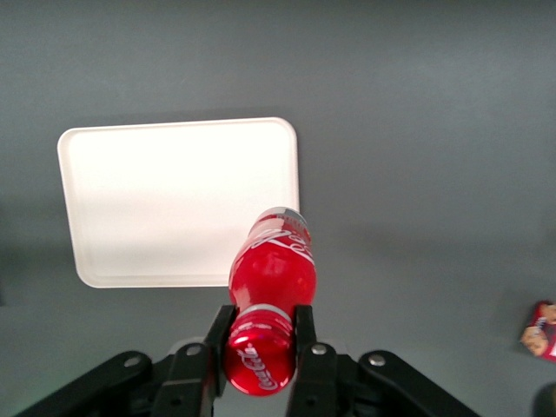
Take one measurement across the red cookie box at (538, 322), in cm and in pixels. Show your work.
Real size ≈ 8.3 cm
Edges: (538, 302), (538, 356)
Size in the image = 356 − 302 = 54 px
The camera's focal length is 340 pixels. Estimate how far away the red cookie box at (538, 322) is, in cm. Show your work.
Distance = focal length × real size / size in the image = 340 × 8.3 / 54 = 52.3 cm
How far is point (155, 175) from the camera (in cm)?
54.0
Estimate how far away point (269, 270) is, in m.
0.17
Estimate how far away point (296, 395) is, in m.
0.08
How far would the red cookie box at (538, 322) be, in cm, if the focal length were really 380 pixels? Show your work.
Distance = focal length × real size / size in the image = 380 × 8.3 / 54 = 58.4 cm
